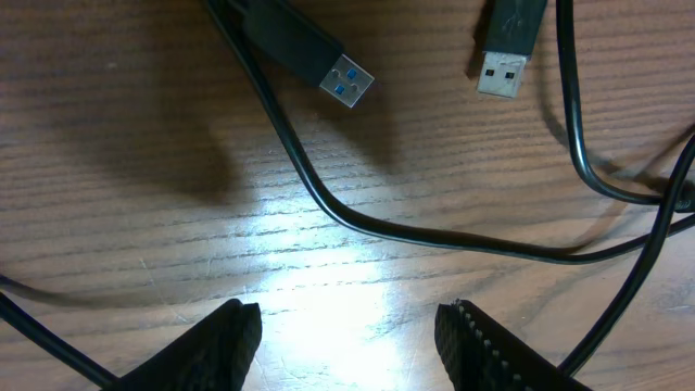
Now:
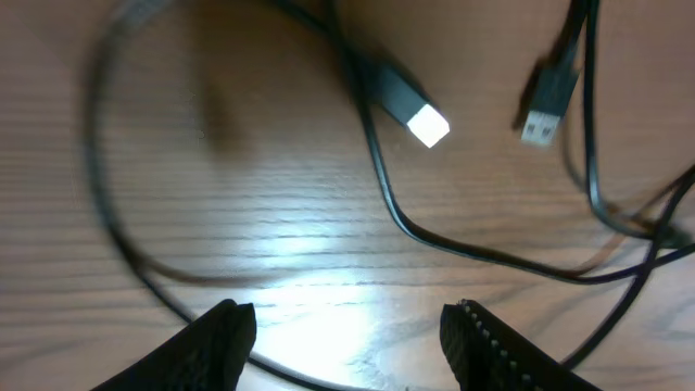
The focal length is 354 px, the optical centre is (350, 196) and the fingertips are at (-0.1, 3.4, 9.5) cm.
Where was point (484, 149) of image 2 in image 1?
[433, 106]
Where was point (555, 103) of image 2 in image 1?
[519, 38]
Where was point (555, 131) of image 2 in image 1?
[522, 76]
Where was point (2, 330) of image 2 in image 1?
out of view
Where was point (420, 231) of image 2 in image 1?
[363, 220]
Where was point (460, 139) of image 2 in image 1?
[399, 95]
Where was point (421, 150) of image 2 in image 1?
[349, 116]
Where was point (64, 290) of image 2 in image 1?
out of view
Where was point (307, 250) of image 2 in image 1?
[223, 253]
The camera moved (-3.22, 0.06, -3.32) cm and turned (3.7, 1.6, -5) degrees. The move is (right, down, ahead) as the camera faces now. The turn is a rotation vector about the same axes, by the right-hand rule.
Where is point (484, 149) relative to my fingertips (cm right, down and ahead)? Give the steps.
Same point in image 1: (433, 106)
Lens distortion: small
Corrected for the turn = (433, 106) rotated by (-3.7, -1.6, 5) degrees = (428, 137)
Shift in x = 428 - 484 = -56 px
Pixels from centre = 428 - 350 = 78 px
Depth = (focal length * move right - pixels from centre * move ahead) / shift = (354 * (-3.22) - 78 * (-3.32)) / (-56) = (-1139.88 - (-258.96)) / (-56) = -880.92 / (-56) = 15.7 cm
Right of the camera = (x - centre x) * depth / focal length = (484 - 350) * 15.7 / 354 = 5.9 cm
Down from the camera = (y - centre y) * depth / focal length = (149 - 196) * 15.7 / 354 = -2.1 cm
Offset = (right, down, depth) - fingertips = (5.9, -2.1, 15.7) - (-0.1, 3.4, 9.5) = (6.0, -5.5, 6.2) cm
Between the fingers? no
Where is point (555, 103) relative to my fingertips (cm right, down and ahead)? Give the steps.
Same point in image 1: (519, 38)
Lens distortion: small
Corrected for the turn = (519, 38) rotated by (-3.7, -1.6, 5) degrees = (515, 81)
Shift in x = 515 - 555 = -40 px
Pixels from centre = 515 - 350 = 165 px
Depth = (focal length * move right - pixels from centre * move ahead) / shift = (354 * (-3.22) - 165 * (-3.32)) / (-40) = (-1139.88 - (-547.8)) / (-40) = -592.08 / (-40) = 14.8 cm
Right of the camera = (x - centre x) * depth / focal length = (555 - 350) * 14.8 / 354 = 8.6 cm
Down from the camera = (y - centre y) * depth / focal length = (103 - 196) * 14.8 / 354 = -3.9 cm
Offset = (right, down, depth) - fingertips = (8.6, -3.9, 14.8) - (-0.1, 3.4, 9.5) = (8.7, -7.3, 5.3) cm
Between the fingers? no
